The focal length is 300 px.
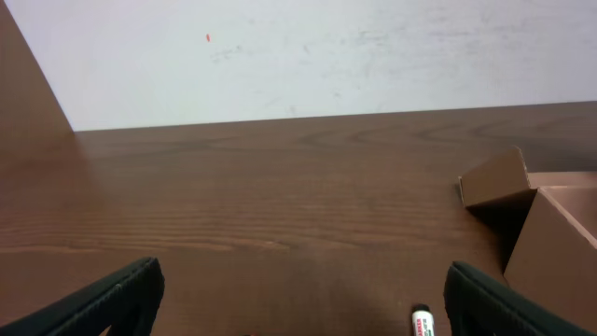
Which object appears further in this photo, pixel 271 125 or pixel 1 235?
pixel 271 125

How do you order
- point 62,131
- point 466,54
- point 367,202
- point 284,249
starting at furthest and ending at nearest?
point 62,131
point 466,54
point 367,202
point 284,249

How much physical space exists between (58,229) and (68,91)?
1.195 ft

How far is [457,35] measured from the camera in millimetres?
511

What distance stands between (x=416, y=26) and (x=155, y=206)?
1.639ft

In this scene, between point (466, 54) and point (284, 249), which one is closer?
point (284, 249)

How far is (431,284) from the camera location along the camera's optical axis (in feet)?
0.908

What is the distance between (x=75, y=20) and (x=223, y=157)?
1.210ft

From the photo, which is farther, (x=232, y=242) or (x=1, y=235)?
(x=1, y=235)

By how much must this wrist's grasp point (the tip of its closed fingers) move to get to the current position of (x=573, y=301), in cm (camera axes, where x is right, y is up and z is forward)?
(16.8, -4.7, 8.9)

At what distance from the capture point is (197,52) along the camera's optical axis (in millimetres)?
557

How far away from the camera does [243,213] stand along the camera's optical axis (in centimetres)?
38.5

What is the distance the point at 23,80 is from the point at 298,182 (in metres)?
0.561

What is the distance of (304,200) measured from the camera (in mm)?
398

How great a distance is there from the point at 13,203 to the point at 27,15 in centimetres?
34.2

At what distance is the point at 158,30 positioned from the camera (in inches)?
21.19

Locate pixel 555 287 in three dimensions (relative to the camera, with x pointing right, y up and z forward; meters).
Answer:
(0.170, -0.079, 0.200)

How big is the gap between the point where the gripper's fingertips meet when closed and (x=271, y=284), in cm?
21.5

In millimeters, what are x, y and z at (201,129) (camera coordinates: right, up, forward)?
(-205, 81, 621)

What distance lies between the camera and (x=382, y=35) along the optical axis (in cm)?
51.9

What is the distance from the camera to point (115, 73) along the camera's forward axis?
1.929ft

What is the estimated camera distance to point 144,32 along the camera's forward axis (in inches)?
21.33

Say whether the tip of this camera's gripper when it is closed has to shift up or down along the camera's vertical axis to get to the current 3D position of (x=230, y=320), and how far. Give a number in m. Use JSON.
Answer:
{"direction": "down", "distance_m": 0.100}

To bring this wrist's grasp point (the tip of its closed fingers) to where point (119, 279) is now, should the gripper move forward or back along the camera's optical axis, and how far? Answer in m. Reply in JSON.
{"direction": "back", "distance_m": 0.019}

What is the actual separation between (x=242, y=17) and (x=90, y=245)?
41.5cm

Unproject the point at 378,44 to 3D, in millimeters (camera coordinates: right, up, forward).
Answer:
(135, 218, 528)

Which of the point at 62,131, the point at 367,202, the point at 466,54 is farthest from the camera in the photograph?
the point at 62,131
